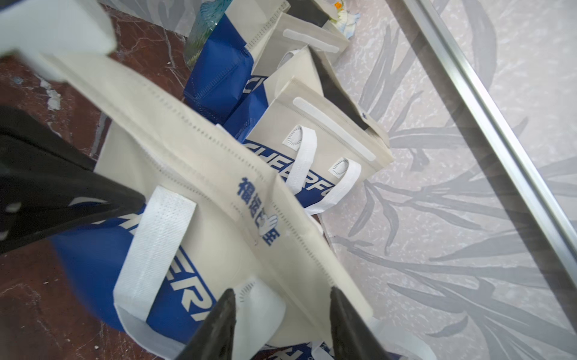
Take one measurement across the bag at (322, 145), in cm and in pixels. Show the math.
Physical size: about 17.9 cm
Edge pixels: (265, 80), (355, 184)
Size in pixels = sqrt((355 - 265)^2 + (184 - 80)^2) = 138 px
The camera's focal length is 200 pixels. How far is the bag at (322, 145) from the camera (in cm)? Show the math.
Depth = focal length * physical size / size in pixels = 200 * 17.9 / 138 = 25.9 cm
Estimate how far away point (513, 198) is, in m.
0.35
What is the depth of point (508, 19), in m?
0.33
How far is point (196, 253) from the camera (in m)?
0.15
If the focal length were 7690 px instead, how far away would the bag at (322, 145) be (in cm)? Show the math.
Depth = focal length * physical size / size in pixels = 7690 * 17.9 / 138 = 997.5 cm
